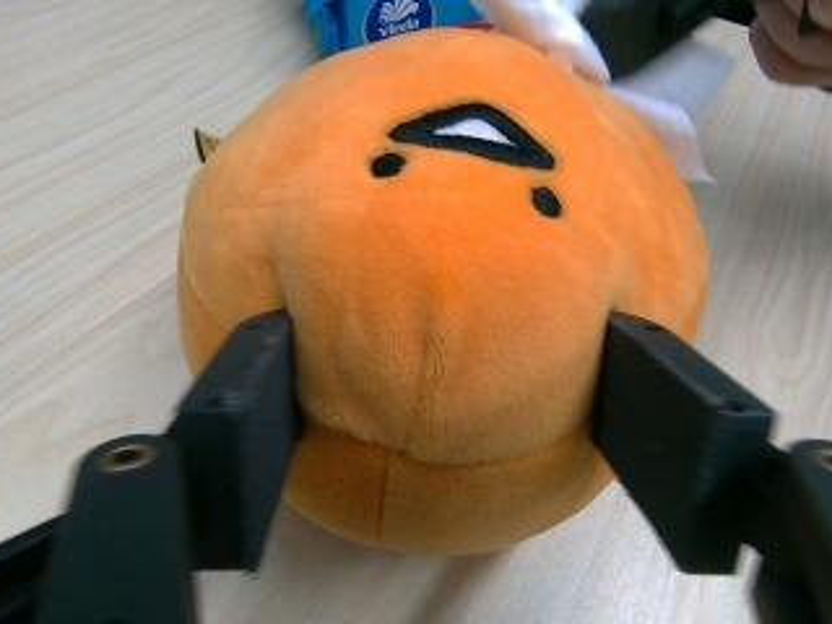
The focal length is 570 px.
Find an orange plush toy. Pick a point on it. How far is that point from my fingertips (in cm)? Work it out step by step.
Where the fingertips would meet: pixel (443, 349), depth ≈ 11.4 cm
Orange plush toy: pixel (438, 201), depth ≈ 8.1 cm
Ahead = object depth - fingertip depth = 8.1 - 11.4 = -3.3 cm
Right of the fingertips ≈ -0.3 cm
Down from the fingertips ≈ -2.3 cm
Straight-line distance = √(ahead² + right² + down²) = √((-3.3)² + (-0.3)² + (-2.3)²) = 4.0 cm
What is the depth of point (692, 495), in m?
0.068
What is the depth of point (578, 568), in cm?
14.8
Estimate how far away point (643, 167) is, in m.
0.099
